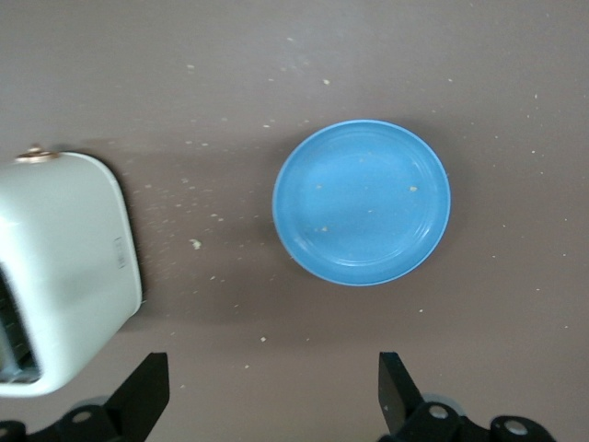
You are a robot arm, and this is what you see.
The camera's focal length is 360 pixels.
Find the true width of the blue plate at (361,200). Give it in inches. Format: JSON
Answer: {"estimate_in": 7.8}
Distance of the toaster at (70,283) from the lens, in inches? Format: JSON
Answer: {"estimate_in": 13.6}
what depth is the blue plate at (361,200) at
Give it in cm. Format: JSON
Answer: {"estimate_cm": 41.8}
